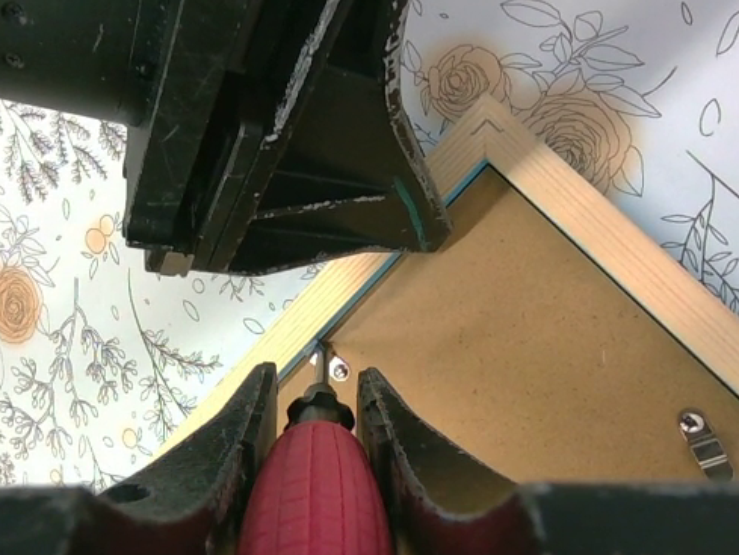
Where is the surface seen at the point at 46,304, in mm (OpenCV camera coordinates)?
(-160, 13, 281)

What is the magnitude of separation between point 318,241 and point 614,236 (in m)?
0.087

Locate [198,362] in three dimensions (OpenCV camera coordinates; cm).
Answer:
(-7.4, 3.7, 25.1)

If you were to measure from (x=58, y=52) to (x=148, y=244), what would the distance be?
0.140 feet

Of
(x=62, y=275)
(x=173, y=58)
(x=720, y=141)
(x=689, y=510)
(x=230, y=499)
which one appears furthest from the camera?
(x=62, y=275)

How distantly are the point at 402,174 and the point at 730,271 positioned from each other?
0.106m

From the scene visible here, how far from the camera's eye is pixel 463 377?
0.665ft

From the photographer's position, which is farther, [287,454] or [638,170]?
[638,170]

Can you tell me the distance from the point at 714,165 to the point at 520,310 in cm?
7.2

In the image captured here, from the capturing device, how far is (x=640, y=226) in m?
0.195

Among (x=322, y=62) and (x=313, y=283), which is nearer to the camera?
(x=322, y=62)

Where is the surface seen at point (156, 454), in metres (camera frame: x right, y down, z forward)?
(-0.097, 0.080, 0.258)

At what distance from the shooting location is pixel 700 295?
171 mm

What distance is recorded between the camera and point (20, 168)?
0.286m

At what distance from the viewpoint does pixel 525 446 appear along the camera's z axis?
196 millimetres

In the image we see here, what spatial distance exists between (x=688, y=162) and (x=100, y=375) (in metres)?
0.252

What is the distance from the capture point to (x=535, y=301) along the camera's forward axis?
19.5 centimetres

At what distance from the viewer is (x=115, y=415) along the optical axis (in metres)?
0.267

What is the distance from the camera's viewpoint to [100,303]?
0.269 meters

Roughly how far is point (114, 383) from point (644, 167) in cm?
23.4

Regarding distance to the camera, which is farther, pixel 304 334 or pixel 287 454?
pixel 304 334

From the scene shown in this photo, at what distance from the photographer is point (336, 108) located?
136 mm

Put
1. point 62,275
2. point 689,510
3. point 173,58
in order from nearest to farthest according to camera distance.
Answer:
point 689,510 → point 173,58 → point 62,275
